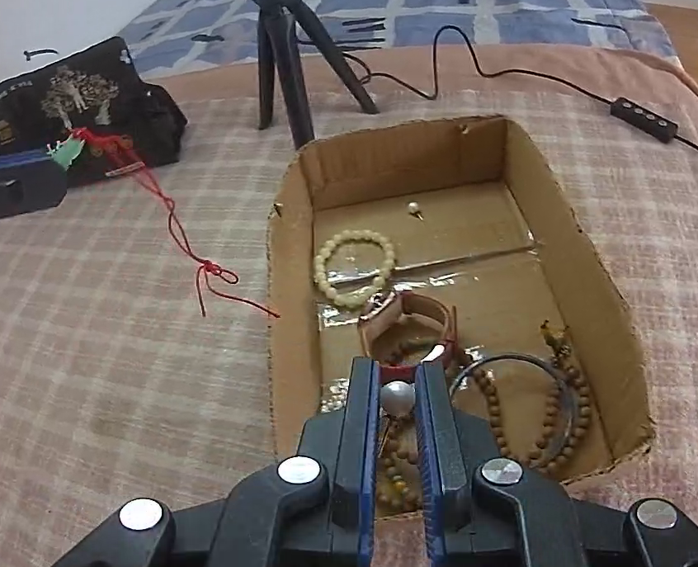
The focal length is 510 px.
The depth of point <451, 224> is 14 inches.
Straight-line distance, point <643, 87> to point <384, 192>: 13 inches.
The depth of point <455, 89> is 19 inches.
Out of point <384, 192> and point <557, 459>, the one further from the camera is point <384, 192>.
